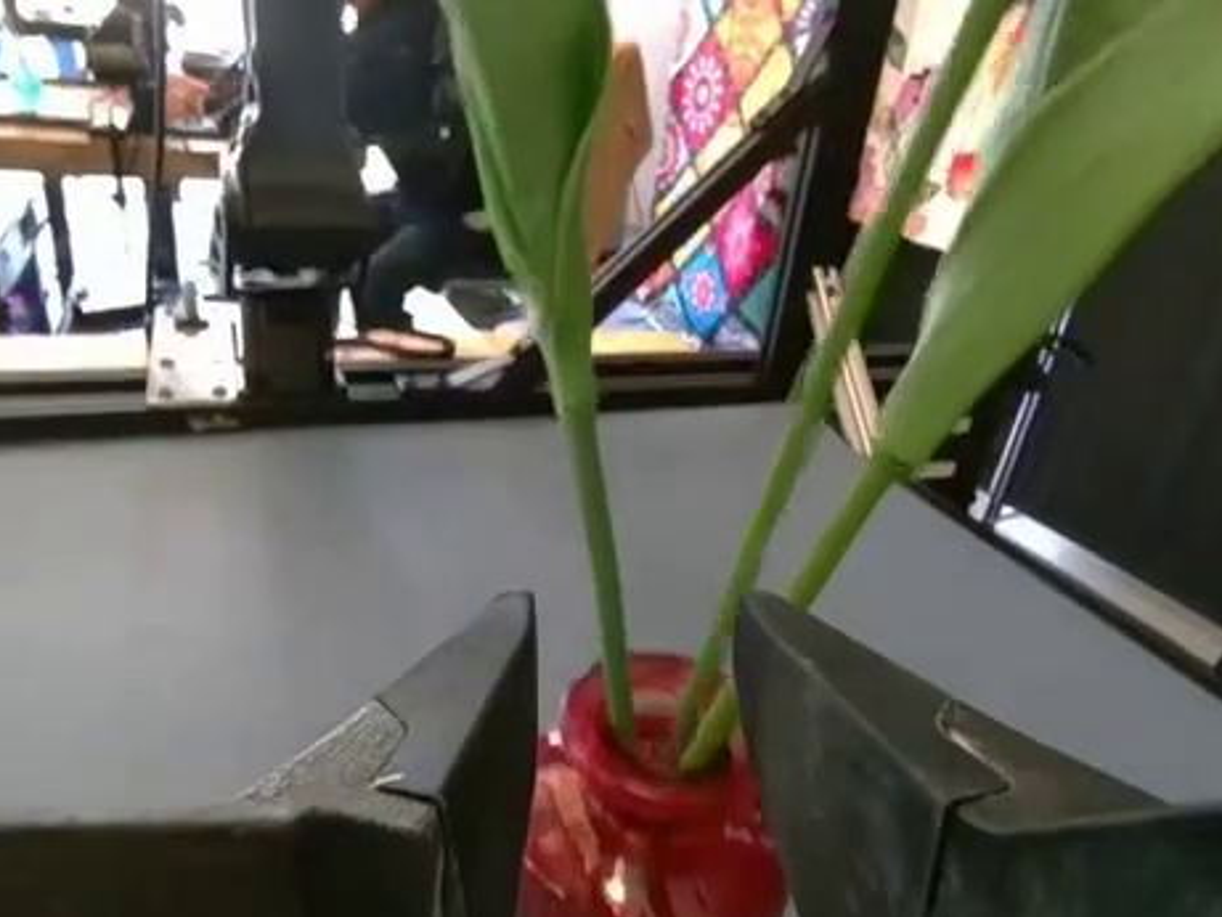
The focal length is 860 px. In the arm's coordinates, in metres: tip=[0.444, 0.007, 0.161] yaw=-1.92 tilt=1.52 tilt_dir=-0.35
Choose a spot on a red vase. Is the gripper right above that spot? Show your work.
Red vase: at (650, 862)
Where the gripper would land: (602, 882)
Error right in the image ≈ 0.007 m
Error up in the image ≈ 0.001 m
Image right, in the arm's axes = (cos(yaw), sin(yaw)) = (cos(-1.92), sin(-1.92)) = (-0.342, -0.940)
Image up, in the arm's axes = (-sin(yaw), cos(yaw)) = (0.940, -0.342)
Move = error right × image right + error up × image up = 0.007 × (-0.342, -0.940) + 0.001 × (0.940, -0.342) = (-0.001, -0.007) m
Target = tip + move = (0.444, 0.007) + (-0.001, -0.007) = (0.443, 0.000) m
Length of the move = √((-0.001)² + (-0.007)²) = 0.007 m
Lined up (within 0.02 m)? 0.007 < 0.02, so yes
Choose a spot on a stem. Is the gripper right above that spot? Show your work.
Stem: at (881, 473)
Where the gripper would land: (602, 882)
Error right in the image ≈ 0.029 m
Error up in the image ≈ 0.007 m
Image right, in the arm's axes = (cos(yaw), sin(yaw)) = (cos(-1.92), sin(-1.92)) = (-0.342, -0.940)
Image up, in the arm's axes = (-sin(yaw), cos(yaw)) = (0.940, -0.342)
Move = error right × image right + error up × image up = 0.029 × (-0.342, -0.940) + 0.007 × (0.940, -0.342) = (-0.003, -0.030) m
Target = tip + move = (0.444, 0.007) + (-0.003, -0.030) = (0.441, -0.023) m
Length of the move = √((-0.003)² + (-0.030)²) = 0.030 m
Lined up (within 0.02 m)? 0.030 ≥ 0.02, so no
